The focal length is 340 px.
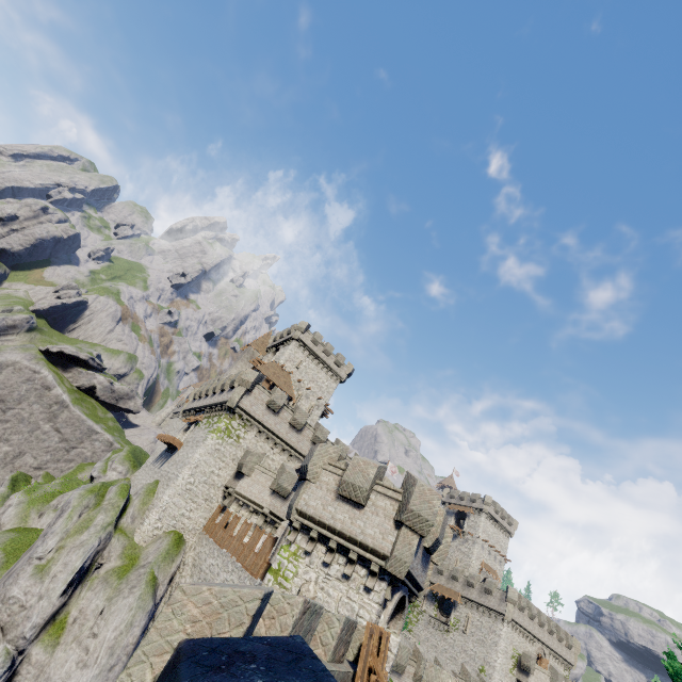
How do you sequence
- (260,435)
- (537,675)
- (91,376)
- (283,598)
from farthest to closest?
(91,376) > (537,675) > (260,435) > (283,598)

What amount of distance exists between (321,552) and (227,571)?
390 inches

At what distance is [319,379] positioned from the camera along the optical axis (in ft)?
168

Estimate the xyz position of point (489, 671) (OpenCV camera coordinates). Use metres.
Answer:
(19.96, 44.42, 45.78)

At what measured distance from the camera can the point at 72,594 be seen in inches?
801

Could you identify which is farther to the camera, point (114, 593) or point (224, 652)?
point (114, 593)

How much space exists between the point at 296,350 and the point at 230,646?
46818 millimetres

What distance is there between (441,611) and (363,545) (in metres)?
56.9

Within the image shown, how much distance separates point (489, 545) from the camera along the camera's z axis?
65312 mm

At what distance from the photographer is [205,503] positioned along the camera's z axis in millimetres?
27938

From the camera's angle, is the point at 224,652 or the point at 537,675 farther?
the point at 537,675

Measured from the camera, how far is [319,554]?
48.3ft

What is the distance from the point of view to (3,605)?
18219 millimetres

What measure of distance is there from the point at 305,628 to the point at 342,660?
3496mm

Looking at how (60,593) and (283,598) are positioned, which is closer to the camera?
(283,598)

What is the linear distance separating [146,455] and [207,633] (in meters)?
54.8

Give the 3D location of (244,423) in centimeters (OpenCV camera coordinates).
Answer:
(-881, 755, 3116)

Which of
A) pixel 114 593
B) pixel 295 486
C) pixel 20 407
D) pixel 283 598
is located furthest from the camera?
pixel 20 407

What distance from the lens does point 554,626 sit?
5303 cm

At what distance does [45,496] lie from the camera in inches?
1299

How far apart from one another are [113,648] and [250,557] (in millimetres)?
8376

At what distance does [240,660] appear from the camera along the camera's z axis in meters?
3.22

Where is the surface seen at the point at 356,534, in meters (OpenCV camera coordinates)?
(0.65, 8.14, 14.36)
